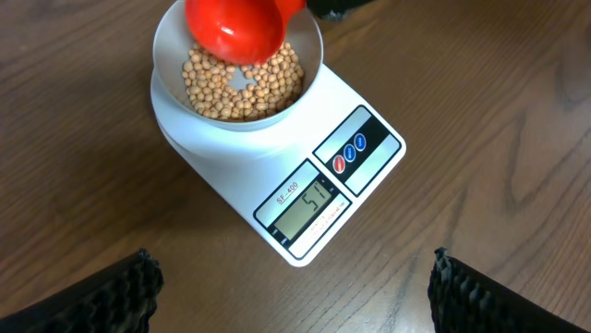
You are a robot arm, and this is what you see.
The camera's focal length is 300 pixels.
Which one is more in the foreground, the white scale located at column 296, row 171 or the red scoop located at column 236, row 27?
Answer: red scoop
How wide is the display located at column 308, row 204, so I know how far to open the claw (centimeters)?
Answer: 1.9
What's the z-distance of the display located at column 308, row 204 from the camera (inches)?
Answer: 10.0
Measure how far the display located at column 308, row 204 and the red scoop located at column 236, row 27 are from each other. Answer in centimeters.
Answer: 14.6
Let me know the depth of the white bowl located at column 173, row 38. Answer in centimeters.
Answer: 22.8
